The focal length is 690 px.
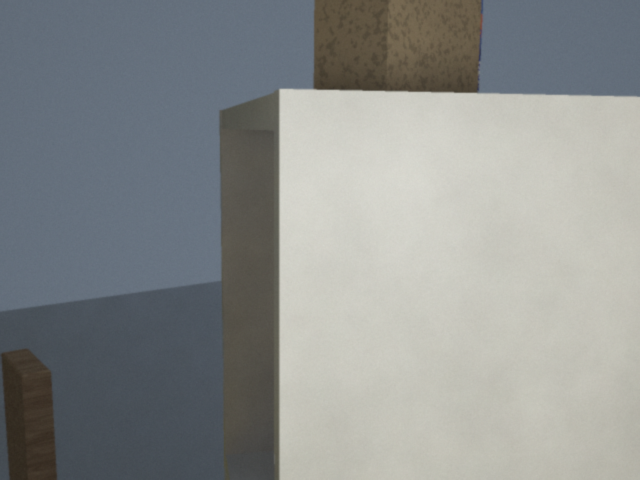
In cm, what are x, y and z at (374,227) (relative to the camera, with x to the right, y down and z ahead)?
(2.2, -0.5, 28.1)

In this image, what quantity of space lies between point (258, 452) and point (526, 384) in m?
0.38

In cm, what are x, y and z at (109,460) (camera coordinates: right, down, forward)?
(-79.1, 82.9, 258.5)

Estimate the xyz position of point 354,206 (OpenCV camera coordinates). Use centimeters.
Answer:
(1.4, -1.4, 27.8)

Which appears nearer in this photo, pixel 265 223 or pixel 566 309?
pixel 566 309

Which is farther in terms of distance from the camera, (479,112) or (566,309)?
(566,309)

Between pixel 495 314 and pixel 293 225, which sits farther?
pixel 495 314

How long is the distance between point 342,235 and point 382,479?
110 mm

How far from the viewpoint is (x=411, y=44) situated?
379 millimetres

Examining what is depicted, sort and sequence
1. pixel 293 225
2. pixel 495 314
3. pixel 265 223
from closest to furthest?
pixel 293 225 → pixel 495 314 → pixel 265 223

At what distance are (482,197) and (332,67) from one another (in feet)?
0.46

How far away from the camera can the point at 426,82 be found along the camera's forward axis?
39.5 centimetres

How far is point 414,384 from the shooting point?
0.972 ft

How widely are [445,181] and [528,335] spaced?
0.08 m

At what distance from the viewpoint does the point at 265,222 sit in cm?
59.8

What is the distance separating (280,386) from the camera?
0.28 m

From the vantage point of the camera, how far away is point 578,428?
0.32m

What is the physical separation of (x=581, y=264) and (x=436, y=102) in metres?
0.10

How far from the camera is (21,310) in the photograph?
467.4 centimetres

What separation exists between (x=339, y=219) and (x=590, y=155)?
0.374 ft

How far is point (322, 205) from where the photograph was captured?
0.28 metres

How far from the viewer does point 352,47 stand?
0.38m

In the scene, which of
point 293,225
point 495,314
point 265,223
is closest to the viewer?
point 293,225
